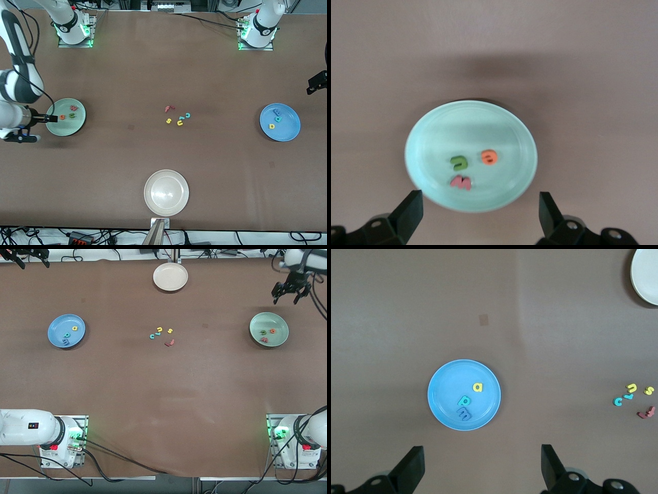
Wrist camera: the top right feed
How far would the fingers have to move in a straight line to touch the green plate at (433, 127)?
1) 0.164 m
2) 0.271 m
1) 0.164 m
